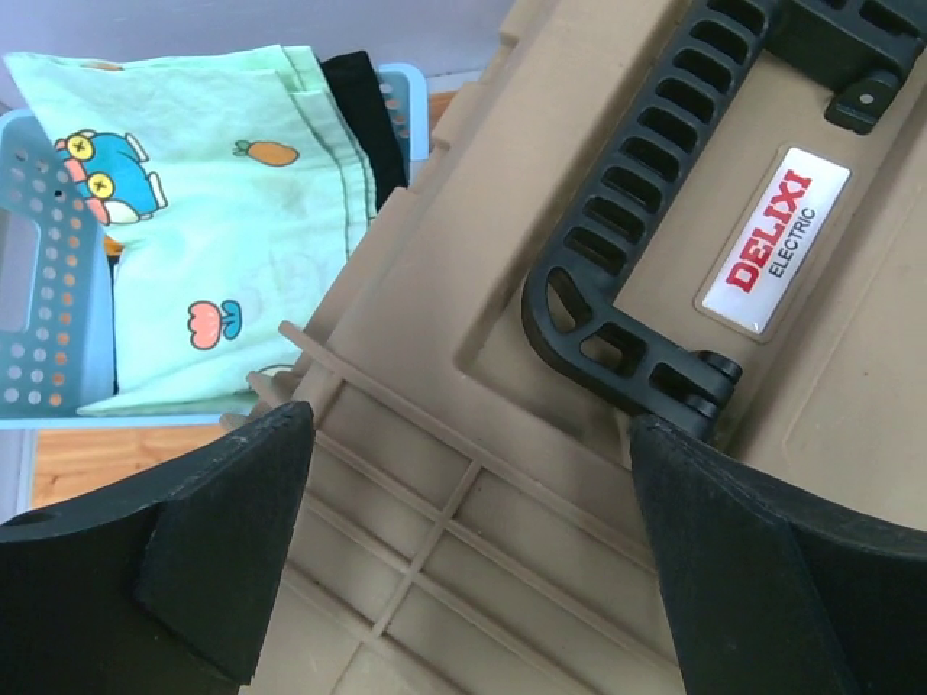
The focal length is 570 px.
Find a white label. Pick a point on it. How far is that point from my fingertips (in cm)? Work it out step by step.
Where the fingertips would meet: at (469, 423), depth ≈ 14.9 cm
White label: at (771, 249), depth ≈ 17.7 cm
Forward = object depth - fingertip depth = 17.7 - 14.9 = 2.8 cm
Right of the fingertips ≈ 9.5 cm
Down from the fingertips ≈ -5.1 cm
Straight-line distance = √(forward² + right² + down²) = √(2.8² + 9.5² + (-5.1)²) = 11.1 cm
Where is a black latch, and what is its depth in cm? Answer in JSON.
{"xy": [858, 47], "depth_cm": 17.0}
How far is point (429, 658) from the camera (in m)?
0.150
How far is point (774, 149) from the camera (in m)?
0.185
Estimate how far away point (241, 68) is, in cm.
32.0
